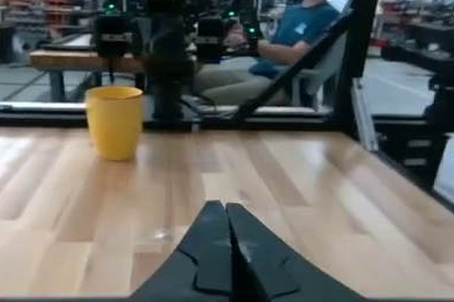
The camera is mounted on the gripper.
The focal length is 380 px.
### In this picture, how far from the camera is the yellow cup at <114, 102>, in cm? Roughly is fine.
58 cm.

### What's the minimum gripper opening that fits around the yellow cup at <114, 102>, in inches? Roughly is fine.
3 in.

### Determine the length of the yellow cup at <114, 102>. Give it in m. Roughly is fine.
0.12 m.

